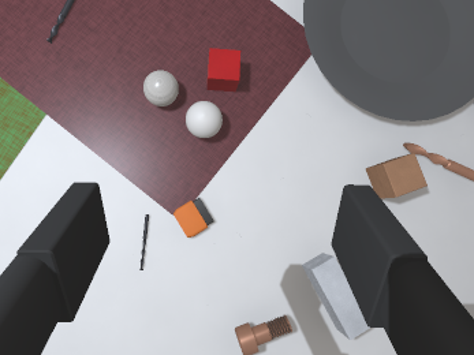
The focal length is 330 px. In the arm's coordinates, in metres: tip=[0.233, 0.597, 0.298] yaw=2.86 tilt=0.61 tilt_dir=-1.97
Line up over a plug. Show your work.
Plug: at (193, 217)
Spot straight below the gripper: (201, 213)
Error right in the picture ≈ -0.009 m
Error up in the picture ≈ -0.006 m
Picture right, in the arm's axes = (cos(yaw), sin(yaw)) = (cos(2.86), sin(2.86)) = (-0.961, 0.278)
Picture up, in the arm's axes = (-sin(yaw), cos(yaw)) = (-0.278, -0.961)
Move = error right × picture right + error up × picture up = -0.009 × (-0.961, 0.278) + (-0.006) × (-0.278, -0.961) = (0.010, 0.003) m
New position = tip + move = (0.233, 0.597) + (0.010, 0.003) = (0.243, 0.600) m
Length of the move = √(0.010² + 0.003²) = 0.010 m
Already lined up (within 0.02 m)? 0.010 < 0.02, so yes
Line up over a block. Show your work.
Block: at (223, 70)
Spot straight below the gripper: (201, 213)
Error right in the picture ≈ 0.021 m
Error up in the picture ≈ 0.159 m
Picture right, in the arm's axes = (cos(yaw), sin(yaw)) = (cos(2.86), sin(2.86)) = (-0.961, 0.278)
Picture up, in the arm's axes = (-sin(yaw), cos(yaw)) = (-0.278, -0.961)
Move = error right × picture right + error up × picture up = 0.021 × (-0.961, 0.278) + 0.159 × (-0.278, -0.961) = (-0.064, -0.147) m
New position = tip + move = (0.233, 0.597) + (-0.064, -0.147) = (0.169, 0.450) m
Length of the move = √((-0.064)² + (-0.147)²) = 0.160 m
Already lined up (within 0.02 m)? 0.160 ≥ 0.02, so no
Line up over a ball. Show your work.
Ball: at (204, 119)
Spot straight below the gripper: (201, 213)
Error right in the picture ≈ 0.000 m
Error up in the picture ≈ 0.100 m
Picture right, in the arm's axes = (cos(yaw), sin(yaw)) = (cos(2.86), sin(2.86)) = (-0.961, 0.278)
Picture up, in the arm's axes = (-sin(yaw), cos(yaw)) = (-0.278, -0.961)
Move = error right × picture right + error up × picture up = 0.000 × (-0.961, 0.278) + 0.100 × (-0.278, -0.961) = (-0.028, -0.096) m
New position = tip + move = (0.233, 0.597) + (-0.028, -0.096) = (0.205, 0.501) m
Length of the move = √((-0.028)² + (-0.096)²) = 0.100 m
Already lined up (within 0.02 m)? 0.100 ≥ 0.02, so no
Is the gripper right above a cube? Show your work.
Cube: at (396, 176)
Spot straight below the gripper: (201, 213)
Error right in the picture ≈ 0.215 m
Error up in the picture ≈ 0.042 m
Picture right, in the arm's axes = (cos(yaw), sin(yaw)) = (cos(2.86), sin(2.86)) = (-0.961, 0.278)
Picture up, in the arm's axes = (-sin(yaw), cos(yaw)) = (-0.278, -0.961)
Move = error right × picture right + error up × picture up = 0.215 × (-0.961, 0.278) + 0.042 × (-0.278, -0.961) = (-0.218, 0.019) m
New position = tip + move = (0.233, 0.597) + (-0.218, 0.019) = (0.015, 0.616) m
Length of the move = √((-0.218)² + 0.019²) = 0.219 m
Lined up (within 0.02 m)? 0.219 ≥ 0.02, so no
